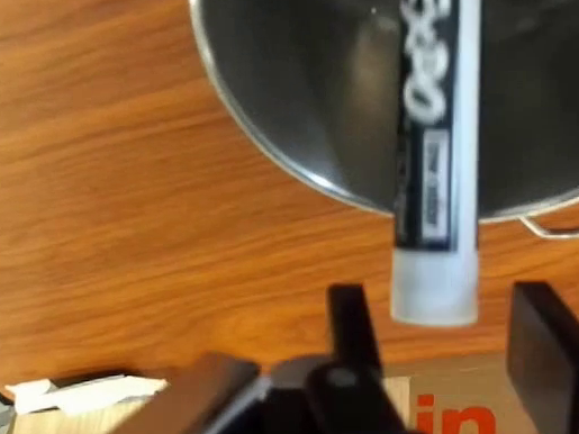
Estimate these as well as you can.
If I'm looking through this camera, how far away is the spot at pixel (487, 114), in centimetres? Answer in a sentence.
From where the picture was taken, the spot at pixel (487, 114) is about 20.0 cm away.
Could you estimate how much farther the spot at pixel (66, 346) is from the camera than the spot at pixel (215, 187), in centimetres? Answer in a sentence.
Behind the spot at pixel (215, 187), at a greater camera distance, sits the spot at pixel (66, 346), by 8.8 cm.
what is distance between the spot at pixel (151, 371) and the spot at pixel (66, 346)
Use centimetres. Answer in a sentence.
Measured point to point, the spot at pixel (151, 371) and the spot at pixel (66, 346) are 4.1 cm apart.
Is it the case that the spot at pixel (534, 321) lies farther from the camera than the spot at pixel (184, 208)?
no
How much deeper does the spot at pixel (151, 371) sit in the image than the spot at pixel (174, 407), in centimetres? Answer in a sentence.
The additional distance from the camera to the spot at pixel (151, 371), beyond the spot at pixel (174, 407), is 27.7 cm.
